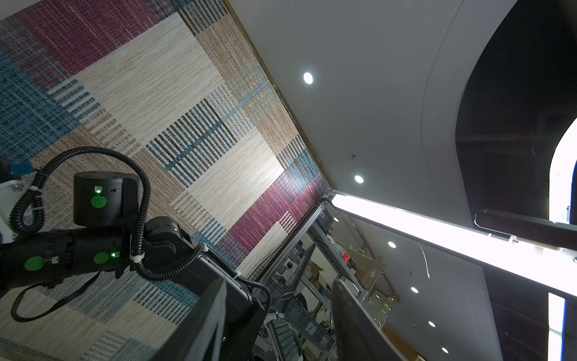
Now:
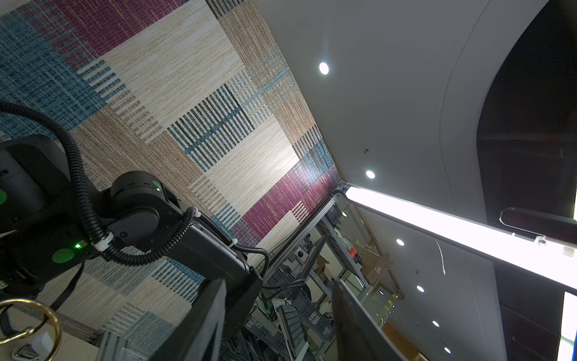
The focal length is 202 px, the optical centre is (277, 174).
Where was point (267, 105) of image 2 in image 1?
[249, 117]
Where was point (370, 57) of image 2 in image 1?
[351, 67]
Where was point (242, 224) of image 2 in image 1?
[228, 239]
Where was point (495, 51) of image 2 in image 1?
[465, 59]
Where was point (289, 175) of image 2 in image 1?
[274, 186]
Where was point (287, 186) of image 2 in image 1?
[273, 197]
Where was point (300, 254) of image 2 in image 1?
[289, 265]
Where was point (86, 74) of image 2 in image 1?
[58, 94]
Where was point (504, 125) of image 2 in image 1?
[480, 127]
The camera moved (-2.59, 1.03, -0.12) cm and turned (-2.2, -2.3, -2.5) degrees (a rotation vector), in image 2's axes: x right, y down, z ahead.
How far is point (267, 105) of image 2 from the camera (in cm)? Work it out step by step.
Match in image 1: (249, 117)
Lens distortion: small
With the camera's turn undone = (249, 117) rotated by (2.2, 2.3, 2.5) degrees = (260, 108)
Disparity in x = 260 − 267 = -7 px, too small to triangulate
Depth by eye ≈ 69.2 cm
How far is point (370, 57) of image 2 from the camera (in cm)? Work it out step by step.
Match in image 1: (351, 67)
Lens distortion: small, but non-square pixels can throw off triangulation
Depth by eye ≈ 165.8 cm
